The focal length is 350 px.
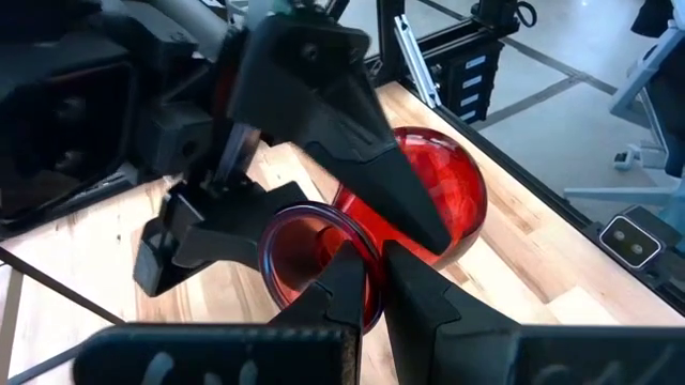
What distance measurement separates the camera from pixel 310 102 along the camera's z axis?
99 mm

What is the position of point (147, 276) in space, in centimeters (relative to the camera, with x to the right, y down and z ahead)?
(-8.8, 3.6, 15.4)

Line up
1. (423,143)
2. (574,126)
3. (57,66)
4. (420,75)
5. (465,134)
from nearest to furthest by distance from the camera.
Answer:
(57,66)
(423,143)
(465,134)
(420,75)
(574,126)

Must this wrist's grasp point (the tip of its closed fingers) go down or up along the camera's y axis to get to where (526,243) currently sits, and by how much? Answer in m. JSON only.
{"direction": "down", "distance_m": 0.034}

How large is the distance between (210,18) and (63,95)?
2.18 inches

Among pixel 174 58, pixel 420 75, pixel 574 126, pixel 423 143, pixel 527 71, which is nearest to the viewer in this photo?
pixel 174 58

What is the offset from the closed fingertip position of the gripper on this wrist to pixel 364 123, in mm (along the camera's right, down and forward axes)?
(-4, -43, 5)

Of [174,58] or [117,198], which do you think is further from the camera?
[117,198]

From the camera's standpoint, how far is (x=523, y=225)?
1.311ft

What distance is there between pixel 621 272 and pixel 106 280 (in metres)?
0.58

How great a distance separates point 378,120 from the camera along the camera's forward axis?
0.384 ft

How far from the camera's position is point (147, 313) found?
39.1cm

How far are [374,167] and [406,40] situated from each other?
1.698 feet

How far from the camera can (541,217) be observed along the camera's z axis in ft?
1.32

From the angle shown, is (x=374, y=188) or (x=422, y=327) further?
(x=374, y=188)

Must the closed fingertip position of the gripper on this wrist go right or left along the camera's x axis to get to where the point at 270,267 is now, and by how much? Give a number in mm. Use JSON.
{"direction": "left", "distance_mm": 34}

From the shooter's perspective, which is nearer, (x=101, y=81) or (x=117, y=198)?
(x=101, y=81)

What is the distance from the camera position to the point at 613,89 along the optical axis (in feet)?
6.15

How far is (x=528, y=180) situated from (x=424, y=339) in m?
0.44

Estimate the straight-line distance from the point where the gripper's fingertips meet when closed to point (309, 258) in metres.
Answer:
0.02

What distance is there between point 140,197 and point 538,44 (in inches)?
101.52

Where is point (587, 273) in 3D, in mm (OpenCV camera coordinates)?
(248, 79, 351)

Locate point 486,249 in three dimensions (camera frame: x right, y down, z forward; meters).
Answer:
(0.158, 0.060, 0.386)

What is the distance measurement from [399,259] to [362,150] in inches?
1.42

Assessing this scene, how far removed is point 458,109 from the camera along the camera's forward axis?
28.74 inches

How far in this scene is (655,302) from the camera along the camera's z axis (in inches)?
12.77

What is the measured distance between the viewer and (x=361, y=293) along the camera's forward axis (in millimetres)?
71
